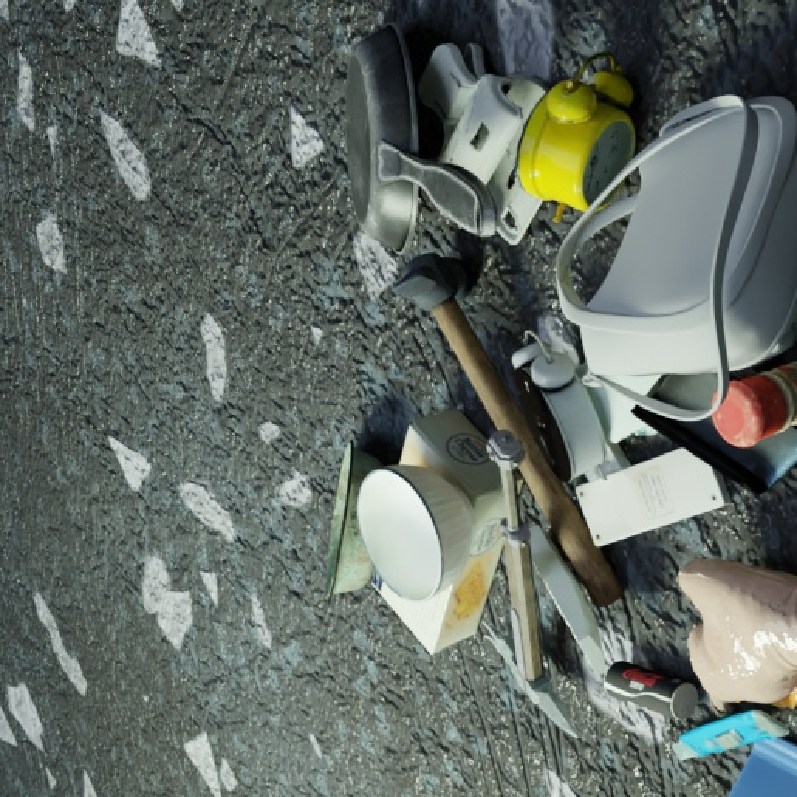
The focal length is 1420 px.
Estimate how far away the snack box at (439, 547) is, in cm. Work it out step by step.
Opposite edges: (408, 428), (472, 635)
Real span ≈ 19.8 cm
Apparent span = √((472 - 408)² + (635 - 428)²) = 217 px
Depth = focal length × real span / apparent span = 1420 × 19.8 / 217 = 129.6 cm
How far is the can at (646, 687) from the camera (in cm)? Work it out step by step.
Opposite edges: (604, 677), (700, 706)
Real span ≈ 8.1 cm
Apparent span = √((700 - 604)² + (706 - 677)²) = 100 px
Depth = focal length × real span / apparent span = 1420 × 8.1 / 100 = 115.0 cm
